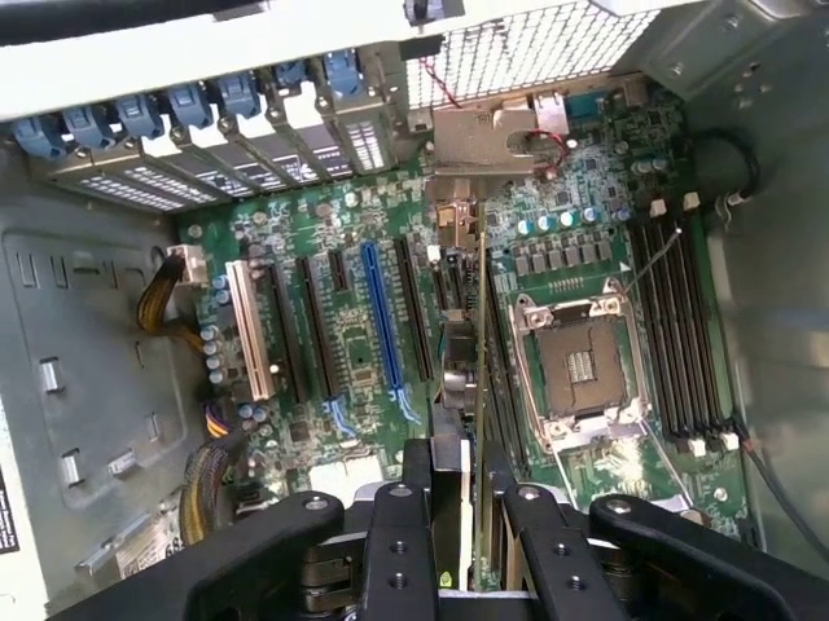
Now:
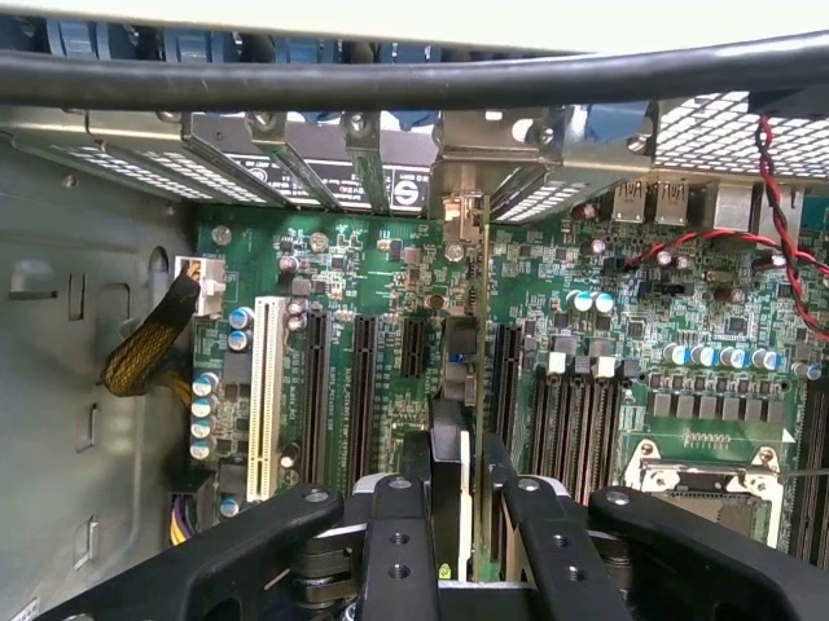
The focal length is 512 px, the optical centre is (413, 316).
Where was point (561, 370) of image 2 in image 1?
[438, 257]
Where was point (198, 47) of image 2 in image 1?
[135, 107]
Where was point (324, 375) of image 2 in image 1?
[285, 306]
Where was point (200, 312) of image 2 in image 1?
[191, 280]
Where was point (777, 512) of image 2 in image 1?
[632, 323]
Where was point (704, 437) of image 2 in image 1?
[563, 283]
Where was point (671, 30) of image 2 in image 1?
[311, 42]
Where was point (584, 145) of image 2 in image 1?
[345, 100]
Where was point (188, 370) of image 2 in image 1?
[196, 326]
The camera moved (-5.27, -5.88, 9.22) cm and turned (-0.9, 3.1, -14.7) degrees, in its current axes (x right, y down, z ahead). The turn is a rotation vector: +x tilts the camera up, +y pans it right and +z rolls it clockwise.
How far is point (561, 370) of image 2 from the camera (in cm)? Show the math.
In image 1: (438, 257)
Lens distortion: small
Corrected for the turn = (438, 257) rotated by (0.9, -3.1, 14.7) degrees = (426, 254)
Shift in x = 426 − 561 = -135 px
Pixels from centre = 426 − 413 = 13 px
Depth = (focal length × move right − pixels from centre × move ahead) / shift = (512 × (-5.27) − 13 × 9.22) / (-135) = (-2698.24 − 119.86) / (-135) = -2818.1 / (-135) = 20.9 cm
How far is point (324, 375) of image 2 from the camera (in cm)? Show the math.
In image 1: (285, 306)
Lens distortion: small
Corrected for the turn = (285, 306) rotated by (0.9, -3.1, 14.7) degrees = (263, 262)
Shift in y = 262 − 375 = -113 px
Pixels from centre = 262 − 316 = -54 px
Depth = (focal length × move down − pixels from centre × move ahead) / shift = (512 × (-5.88) − (-54) × 9.22) / (-113) = (-3010.56 − (-497.88)) / (-113) = -2512.68 / (-113) = 22.2 cm
